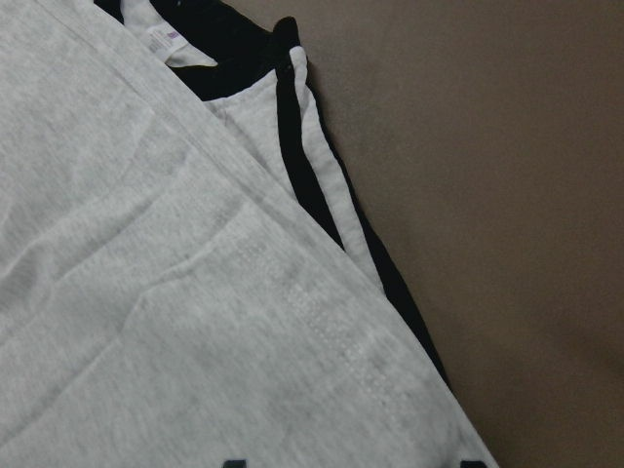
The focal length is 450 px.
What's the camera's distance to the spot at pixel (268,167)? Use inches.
Depth: 8.2 inches.

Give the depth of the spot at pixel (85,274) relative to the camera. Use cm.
Its depth is about 21.6 centimeters.

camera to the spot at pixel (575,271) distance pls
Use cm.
Depth: 15.9 centimeters.

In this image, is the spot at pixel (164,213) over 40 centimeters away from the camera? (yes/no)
No.

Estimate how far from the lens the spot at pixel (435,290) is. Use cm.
Approximately 17.1 centimeters.

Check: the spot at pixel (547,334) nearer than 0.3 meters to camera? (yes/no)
Yes.

